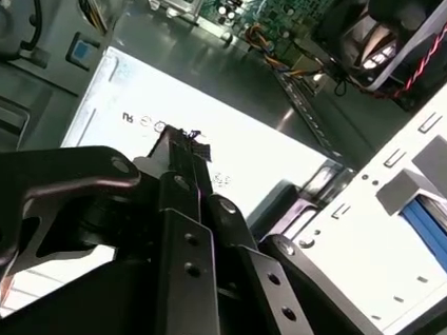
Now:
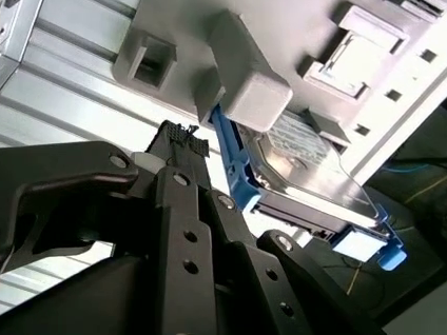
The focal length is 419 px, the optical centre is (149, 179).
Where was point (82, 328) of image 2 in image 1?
on the gripper
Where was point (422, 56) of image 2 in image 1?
out of view
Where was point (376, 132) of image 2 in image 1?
out of view
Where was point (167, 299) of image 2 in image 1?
on the gripper
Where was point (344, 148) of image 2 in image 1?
out of view
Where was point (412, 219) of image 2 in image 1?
hidden
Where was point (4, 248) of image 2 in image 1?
on the gripper
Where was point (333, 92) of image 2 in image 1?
out of view
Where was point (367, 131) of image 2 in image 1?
out of view
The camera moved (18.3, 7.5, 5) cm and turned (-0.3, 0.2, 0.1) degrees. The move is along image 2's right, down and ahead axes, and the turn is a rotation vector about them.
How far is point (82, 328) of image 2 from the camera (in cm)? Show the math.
Same point in image 1: it moves with the camera, so can't triangulate
Estimated depth ~ 6.9 cm
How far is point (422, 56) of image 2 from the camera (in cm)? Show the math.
Same point in image 1: out of view, so can't triangulate
Estimated depth ~ 34.8 cm
